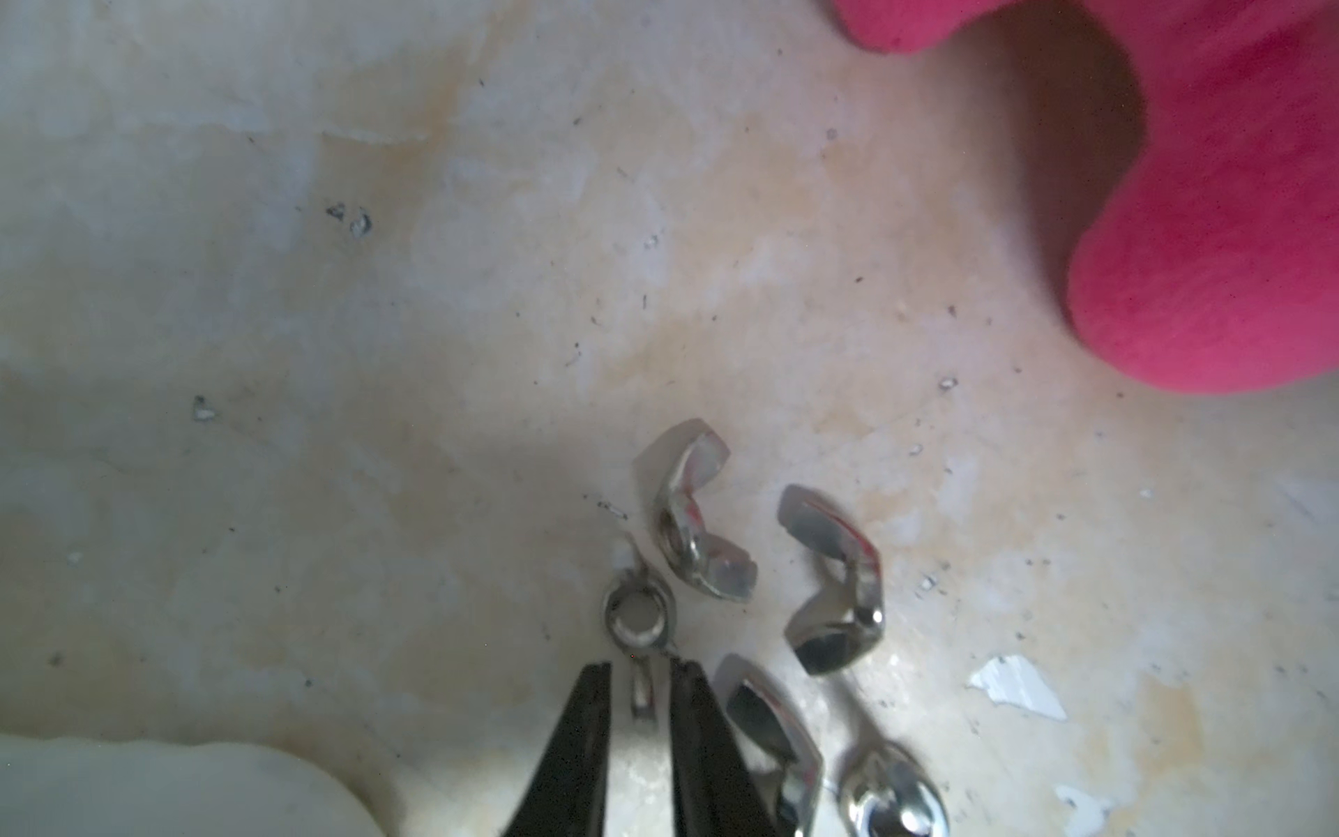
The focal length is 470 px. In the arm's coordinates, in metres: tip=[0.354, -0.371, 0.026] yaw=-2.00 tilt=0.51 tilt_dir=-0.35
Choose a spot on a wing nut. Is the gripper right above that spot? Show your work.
Wing nut: at (638, 623)
Going straight down, the gripper lands at: (655, 669)
Error right in the image ~ -0.003 m
Error up in the image ~ 0.010 m
Image right, in the arm's axes = (cos(yaw), sin(yaw)) = (cos(-2.00), sin(-2.00)) = (-0.416, -0.909)
Image up, in the arm's axes = (-sin(yaw), cos(yaw)) = (0.909, -0.416)
Move = error right * image right + error up * image up = -0.003 * (-0.416, -0.909) + 0.010 * (0.909, -0.416) = (0.010, -0.001) m
Goal = tip + move = (0.354, -0.371) + (0.010, -0.001) = (0.364, -0.372) m
Length of the move = sqrt(0.010**2 + (-0.001)**2) = 0.010 m
Lined up (within 0.02 m)? 0.010 < 0.02, so yes
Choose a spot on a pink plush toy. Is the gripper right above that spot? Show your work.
Pink plush toy: at (1196, 218)
Going straight down, the gripper lands at: (655, 669)
Error right in the image ~ 0.076 m
Error up in the image ~ 0.074 m
Image right, in the arm's axes = (cos(yaw), sin(yaw)) = (cos(-2.00), sin(-2.00)) = (-0.416, -0.909)
Image up, in the arm's axes = (-sin(yaw), cos(yaw)) = (0.909, -0.416)
Move = error right * image right + error up * image up = 0.076 * (-0.416, -0.909) + 0.074 * (0.909, -0.416) = (0.036, -0.100) m
Goal = tip + move = (0.354, -0.371) + (0.036, -0.100) = (0.390, -0.471) m
Length of the move = sqrt(0.036**2 + (-0.100)**2) = 0.106 m
Lined up (within 0.02 m)? 0.106 >= 0.02, so no
